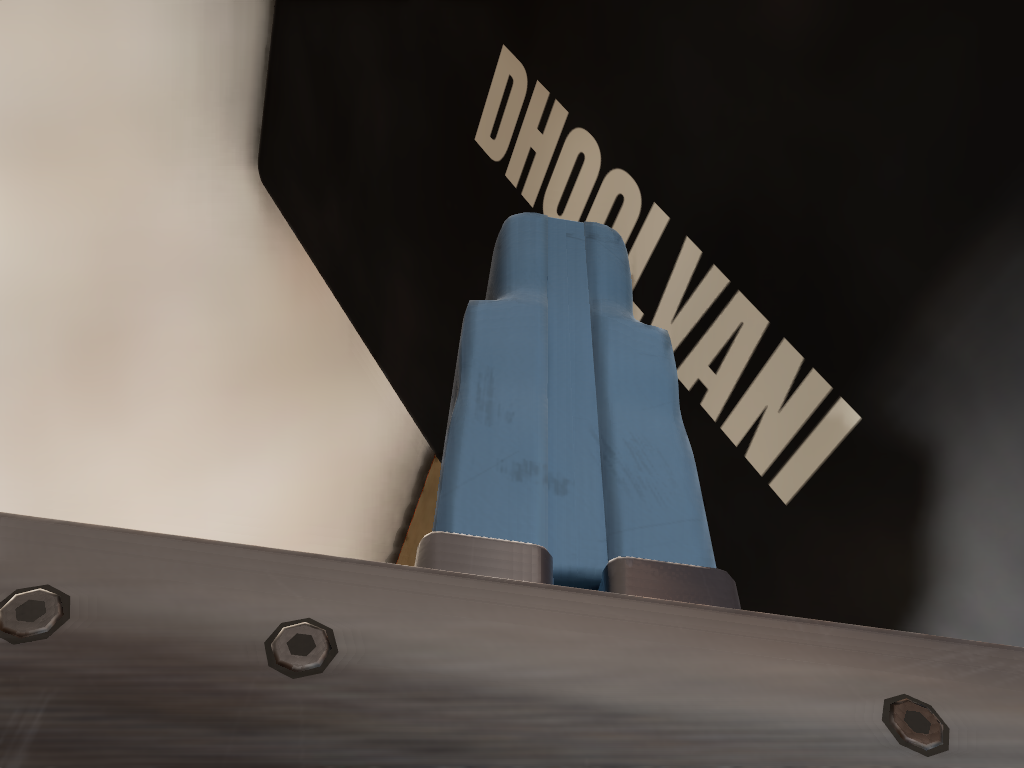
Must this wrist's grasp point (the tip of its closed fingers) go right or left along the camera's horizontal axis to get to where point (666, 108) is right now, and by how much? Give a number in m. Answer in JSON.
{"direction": "right", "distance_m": 0.020}

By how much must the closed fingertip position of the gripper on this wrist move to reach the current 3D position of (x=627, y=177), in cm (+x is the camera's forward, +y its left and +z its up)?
(1.2, -1.5, 2.2)

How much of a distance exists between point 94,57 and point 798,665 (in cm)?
26.0

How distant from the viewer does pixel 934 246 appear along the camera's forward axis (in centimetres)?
12.1

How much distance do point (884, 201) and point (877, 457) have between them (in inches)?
1.49

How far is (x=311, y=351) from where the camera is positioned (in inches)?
15.80

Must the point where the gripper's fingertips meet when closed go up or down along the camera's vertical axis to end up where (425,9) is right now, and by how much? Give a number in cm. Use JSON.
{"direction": "up", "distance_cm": 7.0}

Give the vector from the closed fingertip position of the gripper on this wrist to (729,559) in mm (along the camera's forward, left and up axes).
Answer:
(13, -34, -48)

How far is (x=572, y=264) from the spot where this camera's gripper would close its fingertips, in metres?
0.021

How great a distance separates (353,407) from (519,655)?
0.396 meters

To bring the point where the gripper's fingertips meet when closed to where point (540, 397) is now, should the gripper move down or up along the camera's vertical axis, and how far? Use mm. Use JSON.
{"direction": "down", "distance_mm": 17}

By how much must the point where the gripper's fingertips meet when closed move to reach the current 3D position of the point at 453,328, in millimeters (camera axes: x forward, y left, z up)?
(75, 21, -2)

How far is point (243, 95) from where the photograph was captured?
289mm

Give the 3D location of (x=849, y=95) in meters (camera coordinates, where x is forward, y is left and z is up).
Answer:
(0.126, -0.047, 0.040)

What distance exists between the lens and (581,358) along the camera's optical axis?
113 mm

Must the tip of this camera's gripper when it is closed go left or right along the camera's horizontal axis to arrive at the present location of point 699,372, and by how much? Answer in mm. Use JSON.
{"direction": "right", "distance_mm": 27}

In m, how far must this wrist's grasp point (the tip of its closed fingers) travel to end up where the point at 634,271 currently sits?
0.024

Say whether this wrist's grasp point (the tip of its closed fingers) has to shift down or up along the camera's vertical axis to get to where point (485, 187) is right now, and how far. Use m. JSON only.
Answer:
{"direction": "up", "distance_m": 0.028}

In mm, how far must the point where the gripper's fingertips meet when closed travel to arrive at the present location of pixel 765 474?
48

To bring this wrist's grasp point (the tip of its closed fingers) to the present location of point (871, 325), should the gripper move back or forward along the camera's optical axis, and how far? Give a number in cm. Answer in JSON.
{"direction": "back", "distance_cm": 2.1}
